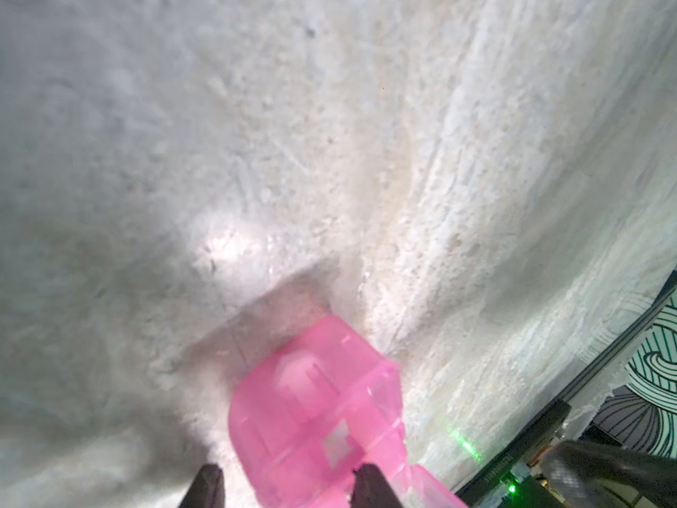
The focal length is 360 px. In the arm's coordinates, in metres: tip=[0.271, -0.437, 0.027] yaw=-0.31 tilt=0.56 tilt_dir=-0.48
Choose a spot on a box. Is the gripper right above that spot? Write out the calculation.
Box: pixel (312, 418)
Spot straight below the gripper: (286, 476)
Error right in the picture ≈ 0.006 m
Error up in the picture ≈ 0.022 m
Picture right, in the arm's axes = (cos(yaw), sin(yaw)) = (cos(-0.31), sin(-0.31)) = (0.952, -0.305)
Picture up, in the arm's axes = (-sin(yaw), cos(yaw)) = (0.305, 0.952)
Move = error right * picture right + error up * picture up = 0.006 * (0.952, -0.305) + 0.022 * (0.305, 0.952) = (0.012, 0.019) m
Target = tip + move = (0.271, -0.437) + (0.012, 0.019) = (0.283, -0.418) m
Length of the move = sqrt(0.012^2 + 0.019^2) = 0.022 m
Lined up (within 0.02 m)? 0.022 >= 0.02, so no
